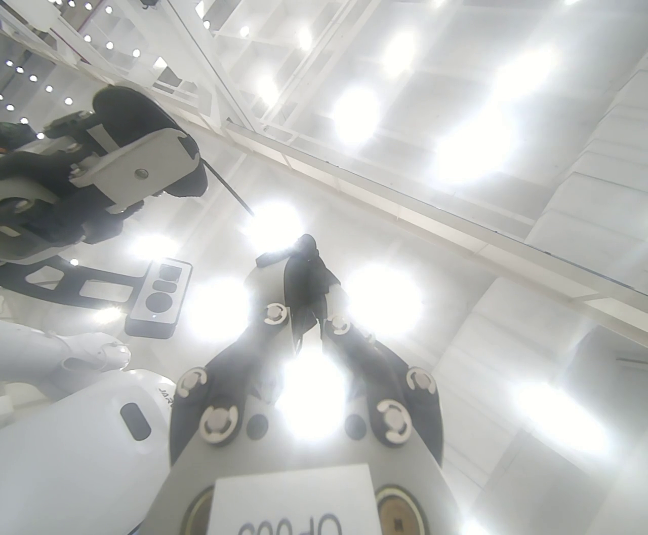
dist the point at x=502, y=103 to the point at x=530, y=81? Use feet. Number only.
0.9

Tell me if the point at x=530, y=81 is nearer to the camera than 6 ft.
nope

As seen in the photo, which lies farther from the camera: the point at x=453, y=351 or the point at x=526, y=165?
point at x=526, y=165

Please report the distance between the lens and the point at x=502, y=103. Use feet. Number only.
8.5

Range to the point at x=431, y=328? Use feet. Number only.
8.3

